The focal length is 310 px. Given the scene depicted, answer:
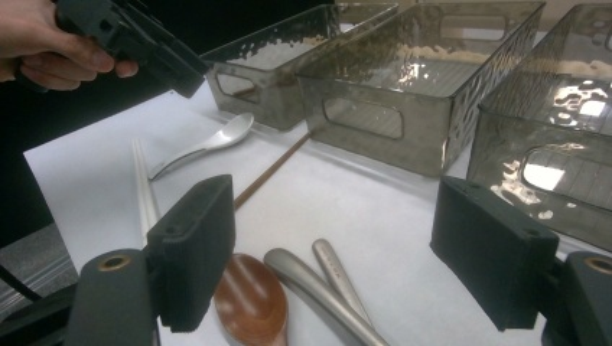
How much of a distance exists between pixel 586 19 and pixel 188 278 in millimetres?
451

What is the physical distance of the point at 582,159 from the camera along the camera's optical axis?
0.170 meters

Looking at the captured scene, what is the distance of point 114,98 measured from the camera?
1092 mm

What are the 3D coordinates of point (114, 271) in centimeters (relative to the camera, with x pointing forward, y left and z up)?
(5.9, 3.6, -1.9)

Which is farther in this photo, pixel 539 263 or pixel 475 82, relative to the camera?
pixel 475 82

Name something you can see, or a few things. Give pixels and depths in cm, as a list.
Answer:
- wooden spoon [248,299]: 18.6 cm

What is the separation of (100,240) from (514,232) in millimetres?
316

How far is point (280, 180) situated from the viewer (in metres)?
0.302

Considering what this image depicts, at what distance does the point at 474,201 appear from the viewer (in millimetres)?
82

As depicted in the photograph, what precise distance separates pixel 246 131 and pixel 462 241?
12.04 inches

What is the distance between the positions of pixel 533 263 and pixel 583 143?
144 mm

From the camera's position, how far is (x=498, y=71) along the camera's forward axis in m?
0.288

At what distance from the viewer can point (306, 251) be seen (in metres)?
0.232

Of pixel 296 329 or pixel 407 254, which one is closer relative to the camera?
pixel 296 329

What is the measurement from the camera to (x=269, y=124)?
387 mm

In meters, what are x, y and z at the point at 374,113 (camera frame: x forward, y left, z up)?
(0.275, -0.060, 0.053)

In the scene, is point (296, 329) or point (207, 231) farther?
point (296, 329)

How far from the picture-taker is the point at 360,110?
28.2 cm
